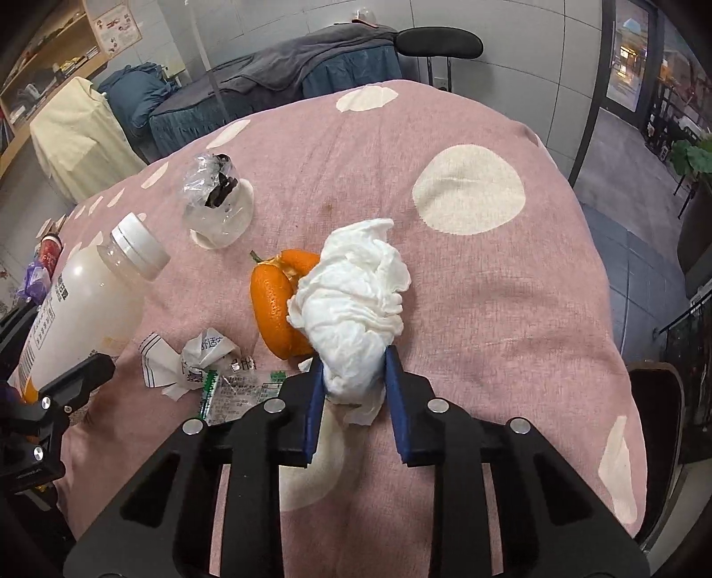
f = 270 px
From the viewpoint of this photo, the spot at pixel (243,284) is 18.5 cm away.
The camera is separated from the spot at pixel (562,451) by 7.2 cm.
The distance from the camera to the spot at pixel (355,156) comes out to 18.6 cm.
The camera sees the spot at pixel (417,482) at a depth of 9.3 cm.
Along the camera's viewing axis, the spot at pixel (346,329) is 10.2 cm out.
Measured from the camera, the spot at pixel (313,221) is 18.0 cm away.
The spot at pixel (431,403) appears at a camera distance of 7.9 cm.
